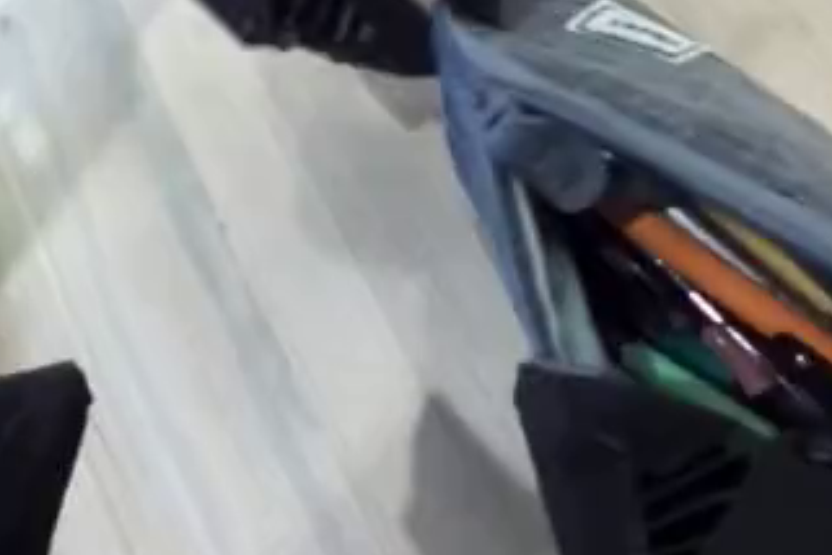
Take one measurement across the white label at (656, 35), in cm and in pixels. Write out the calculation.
Physical size ≈ 3.8 cm
Endpoints: (578, 11), (707, 51)
Size in the image = √((707 - 578)² + (51 - 11)²) = 135 px
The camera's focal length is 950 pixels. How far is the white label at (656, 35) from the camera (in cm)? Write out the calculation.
Depth = focal length × physical size / size in the image = 950 × 3.8 / 135 = 26.7 cm
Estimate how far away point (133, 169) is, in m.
0.424
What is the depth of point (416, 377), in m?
0.349
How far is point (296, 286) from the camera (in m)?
0.377
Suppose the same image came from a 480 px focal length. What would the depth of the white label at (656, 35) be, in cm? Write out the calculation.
Depth = focal length × physical size / size in the image = 480 × 3.8 / 135 = 13.5 cm
